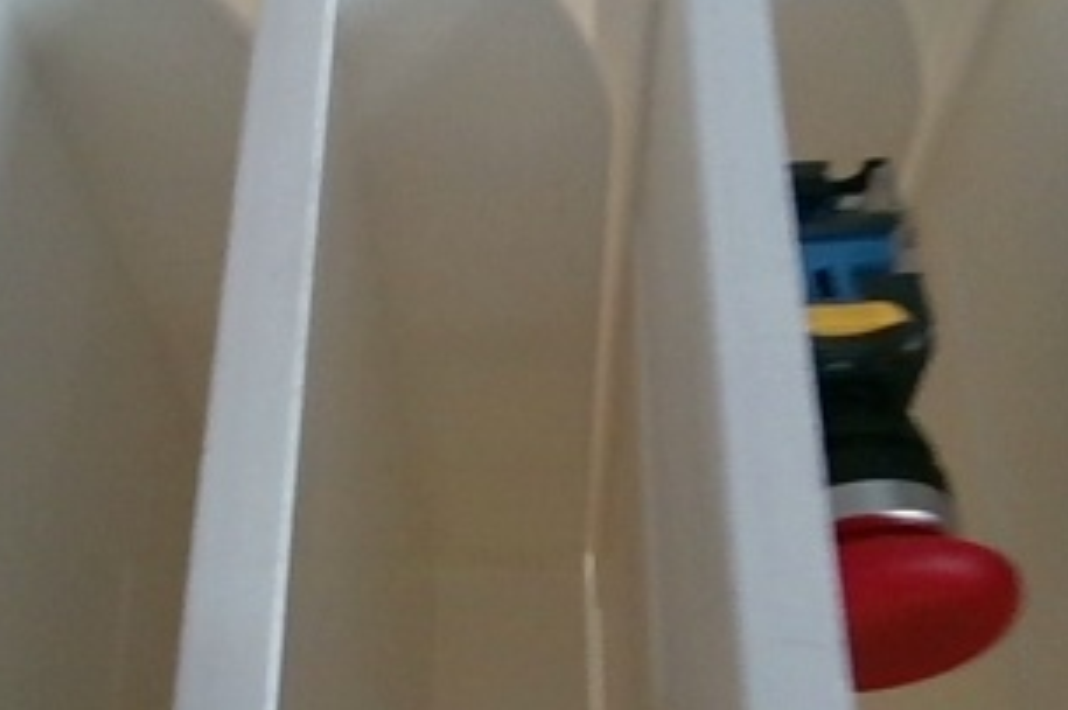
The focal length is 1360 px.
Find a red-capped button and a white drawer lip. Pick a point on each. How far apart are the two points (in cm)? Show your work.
Red-capped button: pixel (919, 596), depth ≈ 17.5 cm
White drawer lip: pixel (236, 617), depth ≈ 16.1 cm
Gap across the image ≈ 8.7 cm
Depth gap = 17.5 − 16.1 = 1.4 cm
Total distance = √(gap across the image² + depth gap²) = √(8.7² + 1.4²) = 8.8 cm
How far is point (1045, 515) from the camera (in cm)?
23.3
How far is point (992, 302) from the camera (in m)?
0.26
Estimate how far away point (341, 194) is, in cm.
22.3
